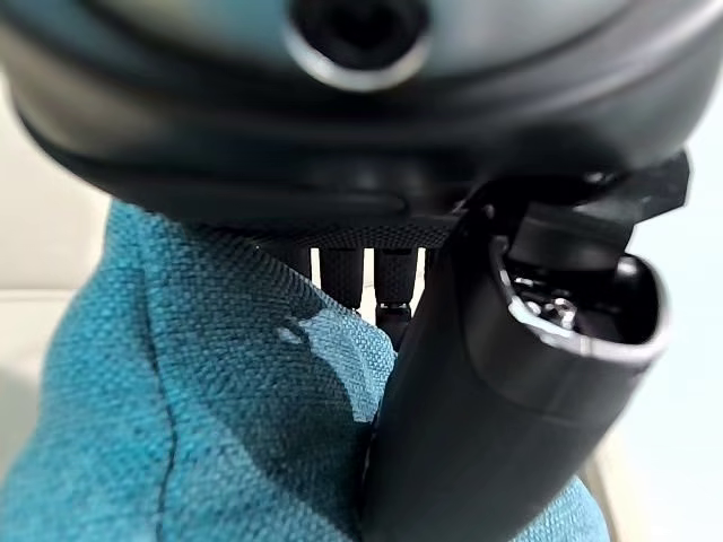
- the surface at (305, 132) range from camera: 50 millimetres
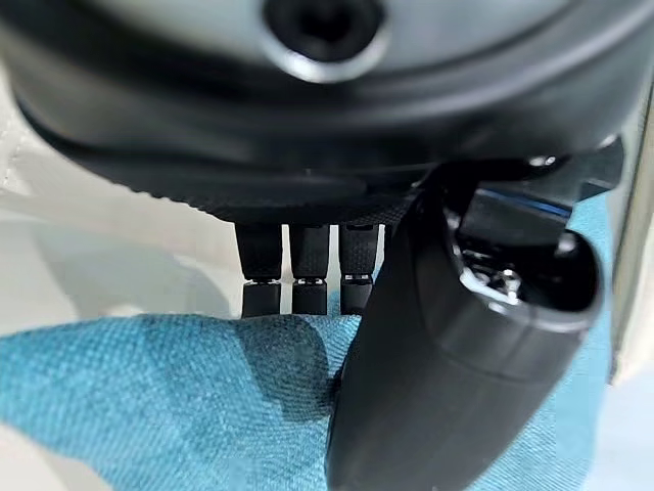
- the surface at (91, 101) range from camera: 47 millimetres
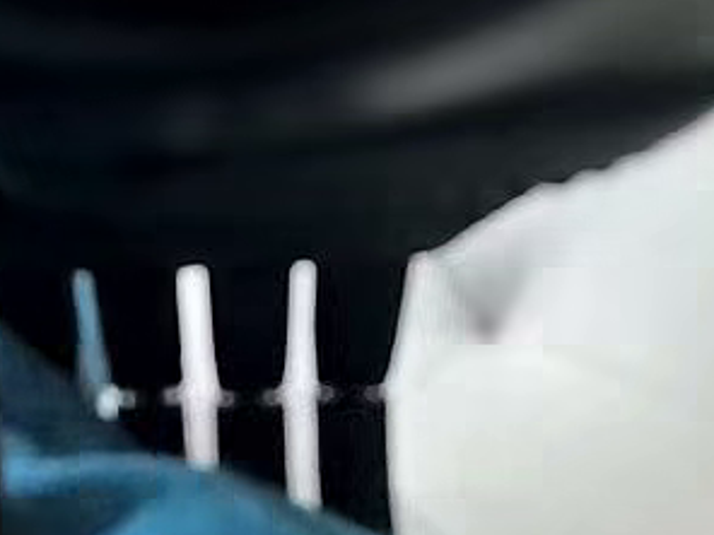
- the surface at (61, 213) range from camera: 65 millimetres
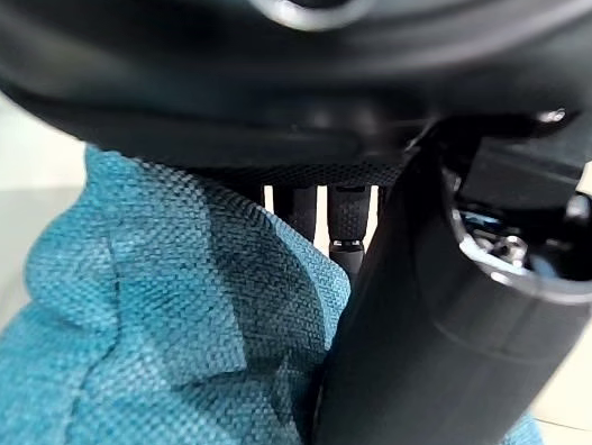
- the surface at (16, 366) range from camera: 72 millimetres
